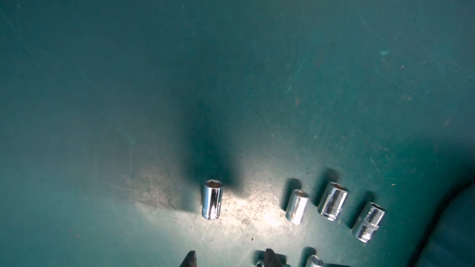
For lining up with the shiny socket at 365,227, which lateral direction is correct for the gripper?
right
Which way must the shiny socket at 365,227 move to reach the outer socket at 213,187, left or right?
left
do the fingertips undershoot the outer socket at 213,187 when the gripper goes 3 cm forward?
no
